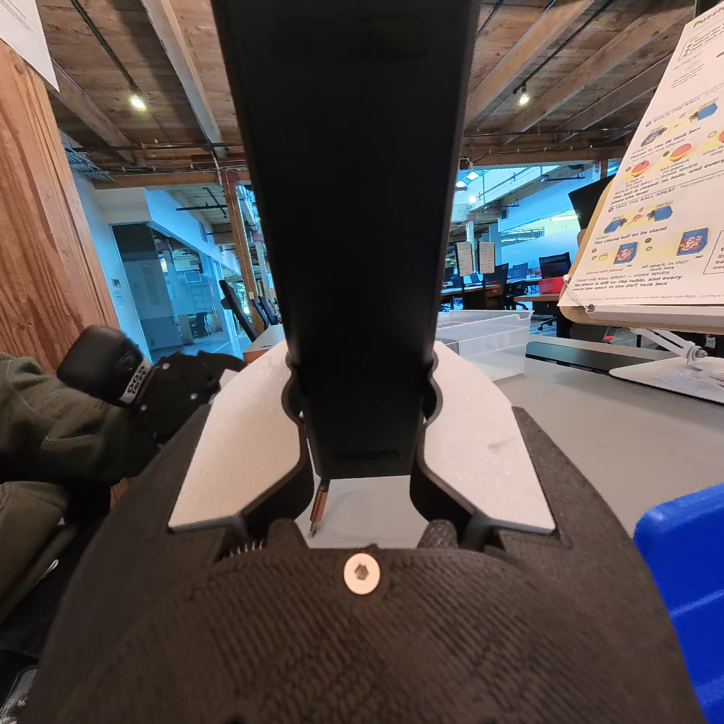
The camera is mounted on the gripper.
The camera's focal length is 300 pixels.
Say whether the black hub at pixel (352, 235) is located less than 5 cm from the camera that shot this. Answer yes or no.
No

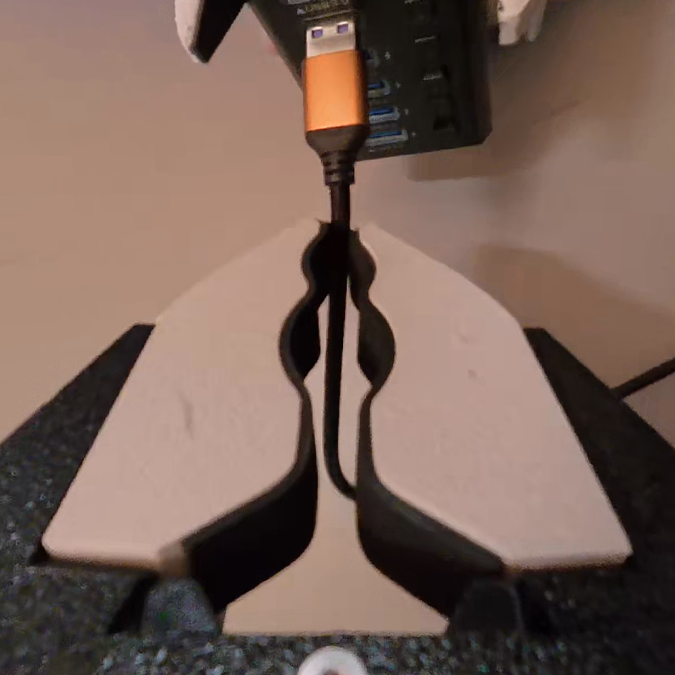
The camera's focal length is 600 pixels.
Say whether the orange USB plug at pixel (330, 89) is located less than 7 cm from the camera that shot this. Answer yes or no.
No

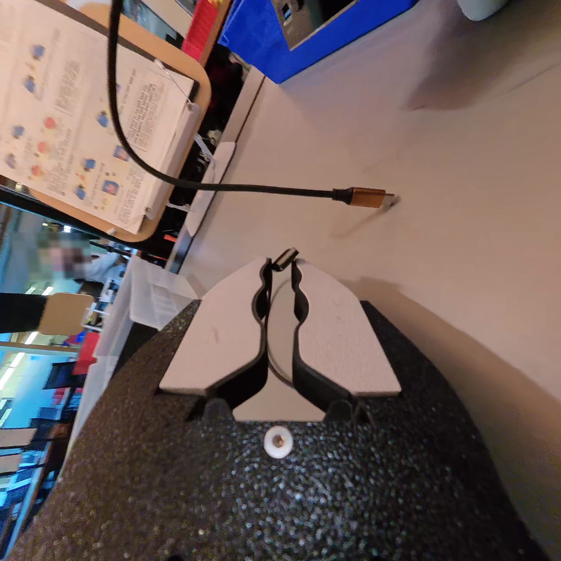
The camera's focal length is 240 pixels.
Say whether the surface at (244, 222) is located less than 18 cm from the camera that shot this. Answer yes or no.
No

